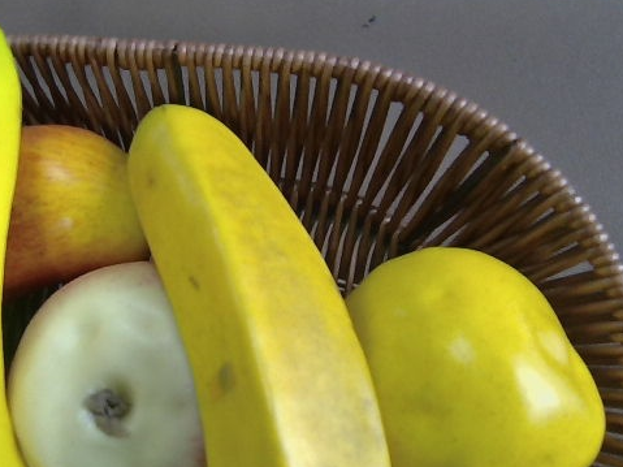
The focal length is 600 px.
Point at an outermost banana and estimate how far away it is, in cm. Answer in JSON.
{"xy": [297, 457], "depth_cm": 12.7}
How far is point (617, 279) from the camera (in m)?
0.17
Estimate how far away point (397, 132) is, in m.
0.19
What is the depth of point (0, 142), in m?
0.16
